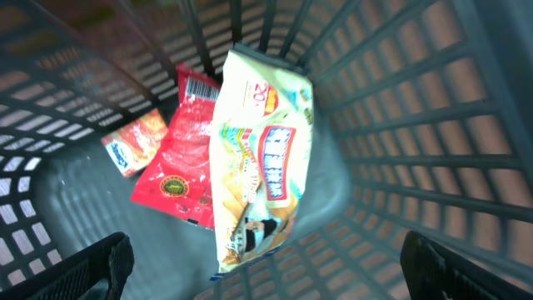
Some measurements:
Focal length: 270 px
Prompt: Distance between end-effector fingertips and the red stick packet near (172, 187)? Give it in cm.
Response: Approximately 20.7 centimetres.

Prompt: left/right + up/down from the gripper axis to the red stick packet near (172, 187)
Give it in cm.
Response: Left by 9.7 centimetres, down by 8.5 centimetres.

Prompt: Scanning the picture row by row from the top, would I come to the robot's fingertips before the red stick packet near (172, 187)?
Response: No.

